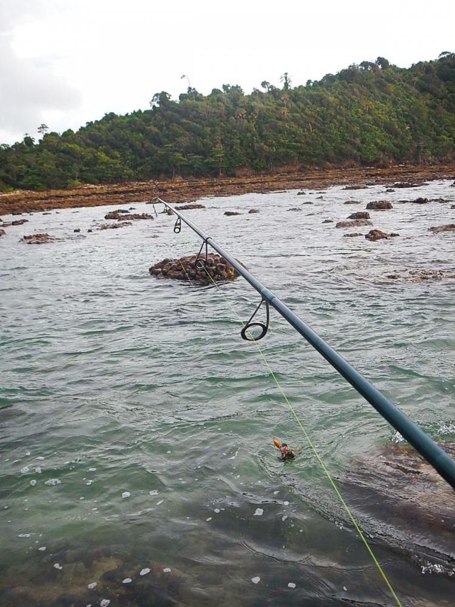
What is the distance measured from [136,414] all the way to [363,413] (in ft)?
8.38

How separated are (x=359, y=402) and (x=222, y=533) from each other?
2426 mm

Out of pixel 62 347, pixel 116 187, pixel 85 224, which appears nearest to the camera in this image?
pixel 62 347

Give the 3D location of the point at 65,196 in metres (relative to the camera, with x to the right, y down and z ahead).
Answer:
(-22.46, -14.74, 62.16)

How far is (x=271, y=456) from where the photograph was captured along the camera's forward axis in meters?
4.27

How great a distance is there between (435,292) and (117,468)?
7181 mm

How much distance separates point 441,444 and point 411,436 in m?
2.68

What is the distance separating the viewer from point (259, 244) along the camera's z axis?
1759 centimetres

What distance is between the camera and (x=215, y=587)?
2.89 meters

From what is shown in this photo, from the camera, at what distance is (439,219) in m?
19.6

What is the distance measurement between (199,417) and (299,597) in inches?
97.7

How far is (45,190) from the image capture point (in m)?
76.6

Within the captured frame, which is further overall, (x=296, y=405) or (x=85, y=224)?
(x=85, y=224)

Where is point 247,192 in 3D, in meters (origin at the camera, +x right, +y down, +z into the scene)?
(2.36, -12.84, 52.09)

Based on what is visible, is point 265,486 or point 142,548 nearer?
point 142,548

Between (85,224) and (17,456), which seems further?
(85,224)

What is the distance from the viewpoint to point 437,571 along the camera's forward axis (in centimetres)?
281

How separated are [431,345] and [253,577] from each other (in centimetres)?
463

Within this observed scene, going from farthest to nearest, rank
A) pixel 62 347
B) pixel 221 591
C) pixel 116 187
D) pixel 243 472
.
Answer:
1. pixel 116 187
2. pixel 62 347
3. pixel 243 472
4. pixel 221 591

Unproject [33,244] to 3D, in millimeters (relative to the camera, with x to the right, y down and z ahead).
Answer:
(-9313, -2813, 21578)

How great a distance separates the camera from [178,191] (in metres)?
59.1

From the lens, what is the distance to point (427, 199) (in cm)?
2734

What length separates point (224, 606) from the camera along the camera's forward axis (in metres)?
2.75
